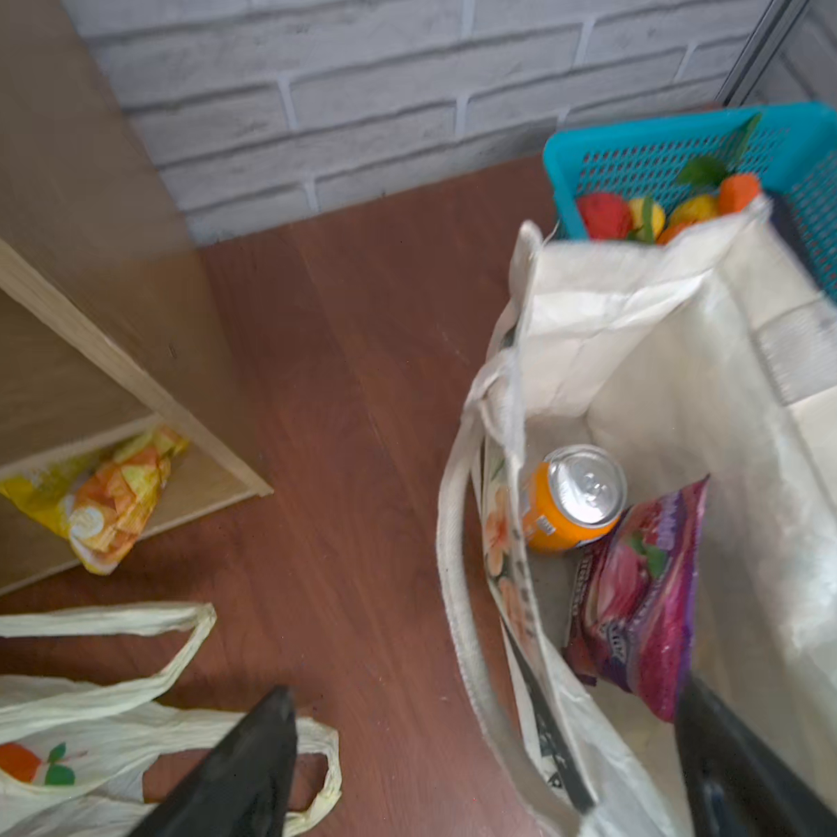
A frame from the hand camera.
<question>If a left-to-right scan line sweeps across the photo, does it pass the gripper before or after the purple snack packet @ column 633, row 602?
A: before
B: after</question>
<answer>A</answer>
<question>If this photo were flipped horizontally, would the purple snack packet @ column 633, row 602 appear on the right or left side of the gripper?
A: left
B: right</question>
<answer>A</answer>
